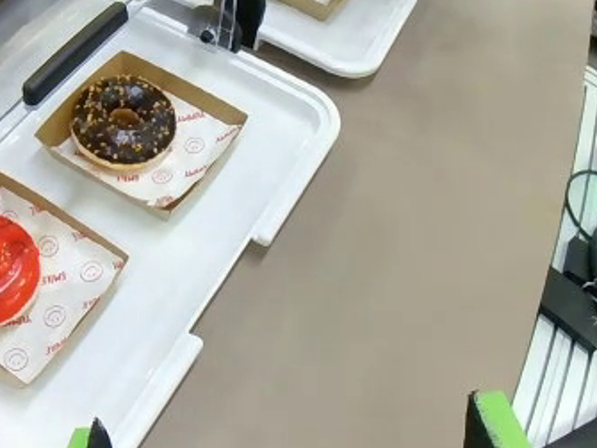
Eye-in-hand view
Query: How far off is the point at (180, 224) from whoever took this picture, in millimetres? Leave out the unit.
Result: 529
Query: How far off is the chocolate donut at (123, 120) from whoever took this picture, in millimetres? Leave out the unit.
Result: 536
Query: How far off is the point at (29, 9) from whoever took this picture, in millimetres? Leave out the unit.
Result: 382
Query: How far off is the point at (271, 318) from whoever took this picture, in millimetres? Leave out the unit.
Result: 512
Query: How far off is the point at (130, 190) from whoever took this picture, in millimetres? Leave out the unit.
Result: 529
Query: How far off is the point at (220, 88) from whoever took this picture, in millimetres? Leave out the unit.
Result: 606
